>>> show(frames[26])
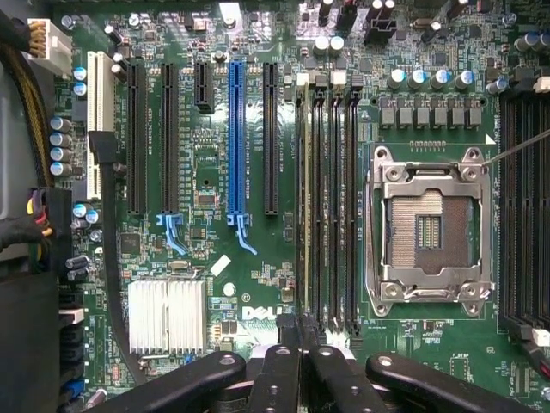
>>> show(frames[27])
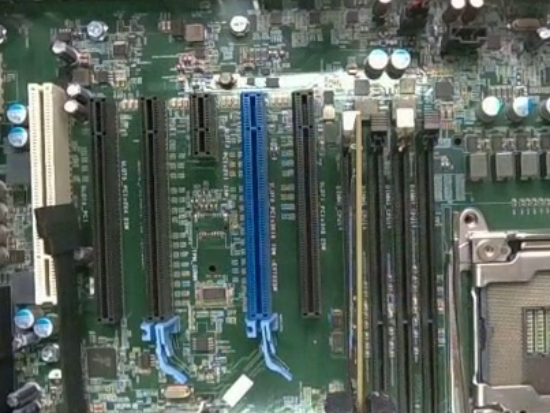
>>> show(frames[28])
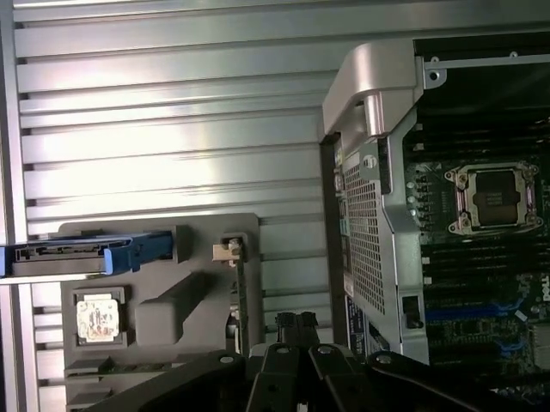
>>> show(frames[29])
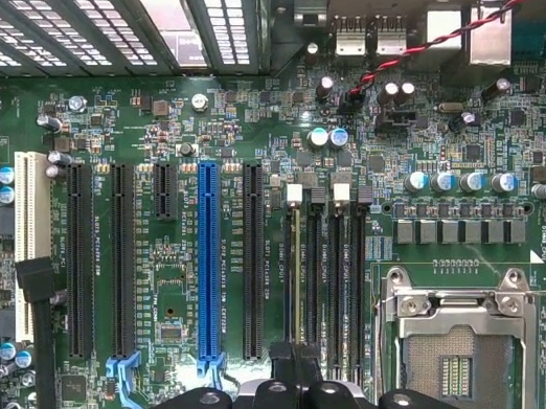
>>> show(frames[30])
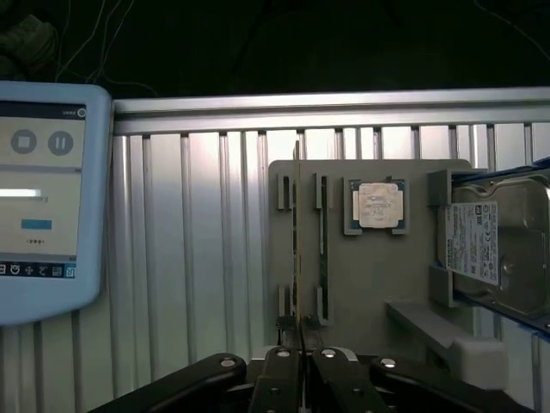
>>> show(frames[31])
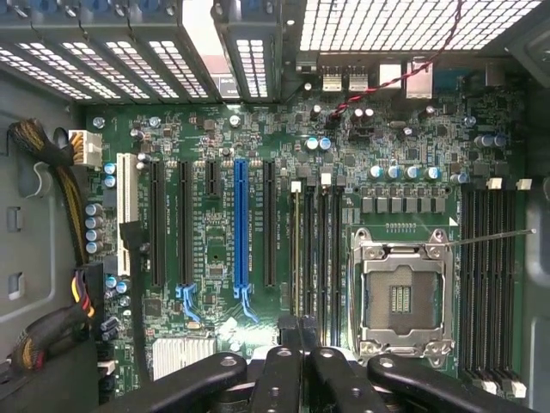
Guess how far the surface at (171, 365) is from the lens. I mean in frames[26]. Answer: About 21 cm.
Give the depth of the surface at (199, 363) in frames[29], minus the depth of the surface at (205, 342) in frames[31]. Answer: -6 cm.
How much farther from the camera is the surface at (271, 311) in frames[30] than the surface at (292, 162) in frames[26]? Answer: 13 cm.
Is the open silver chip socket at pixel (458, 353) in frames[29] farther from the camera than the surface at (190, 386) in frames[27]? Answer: No.
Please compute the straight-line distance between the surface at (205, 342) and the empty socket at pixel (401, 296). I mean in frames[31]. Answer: About 15 cm.
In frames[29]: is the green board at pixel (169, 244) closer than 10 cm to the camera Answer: No.
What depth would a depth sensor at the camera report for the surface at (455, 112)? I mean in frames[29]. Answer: About 20 cm.
